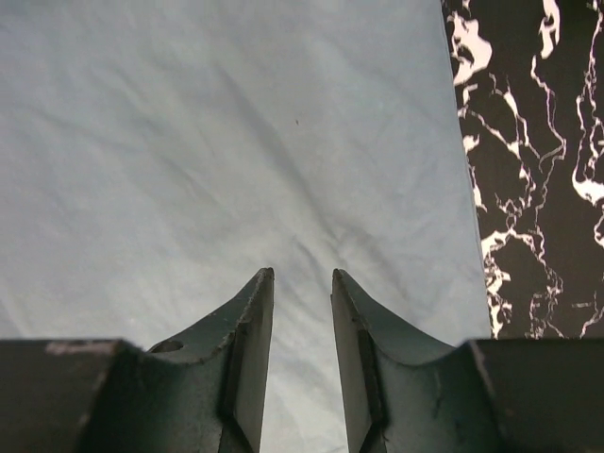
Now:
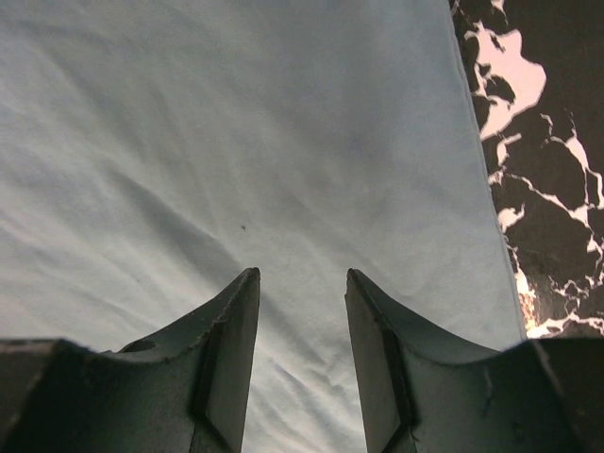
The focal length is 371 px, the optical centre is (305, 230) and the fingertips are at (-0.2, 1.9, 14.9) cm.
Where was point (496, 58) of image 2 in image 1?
[464, 35]
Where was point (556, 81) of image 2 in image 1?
[498, 54]
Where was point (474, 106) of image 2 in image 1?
[450, 62]
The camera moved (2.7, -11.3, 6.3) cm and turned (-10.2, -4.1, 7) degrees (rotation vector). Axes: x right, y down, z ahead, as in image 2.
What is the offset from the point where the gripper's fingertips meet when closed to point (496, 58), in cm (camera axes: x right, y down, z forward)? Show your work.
Match in image 1: (464, 35)
Lens distortion: small
Without the rotation = (464, 35) rotated by (10.2, 4.1, -7) degrees = (486, -92)
Parallax in y = -92 - 58 = -150 px
Pixels from centre = -92 - 230 = -322 px
Depth = (focal length * move down - pixels from centre * move ahead) / parallax = (371 * (-11.3) - (-322) * 6.3) / (-150) = (-4192.3 - (-2028.6)) / (-150) = -2163.7 / (-150) = 14.4 cm
Right of the camera: about 7.5 cm
Down from the camera: about -6.8 cm
Offset = (right, down, depth) - fingertips = (7.5, -6.8, 14.4) - (-0.2, 1.9, 14.9) = (7.7, -8.7, -0.5) cm
Would closing now pinch that exact spot? no
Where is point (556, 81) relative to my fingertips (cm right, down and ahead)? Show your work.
Match in image 1: (498, 54)
Lens distortion: small
Without the rotation = (498, 54) rotated by (10.2, 4.1, -7) degrees = (528, -75)
Parallax in y = -75 - 81 = -156 px
Pixels from centre = -75 - 230 = -305 px
Depth = (focal length * move down - pixels from centre * move ahead) / parallax = (371 * (-11.3) - (-305) * 6.3) / (-156) = (-4192.3 - (-1921.5)) / (-156) = -2270.8 / (-156) = 14.6 cm
Right of the camera: about 10.0 cm
Down from the camera: about -6.0 cm
Offset = (right, down, depth) - fingertips = (10.0, -6.0, 14.6) - (-0.2, 1.9, 14.9) = (10.2, -7.9, -0.3) cm
Would closing now pinch that exact spot? no
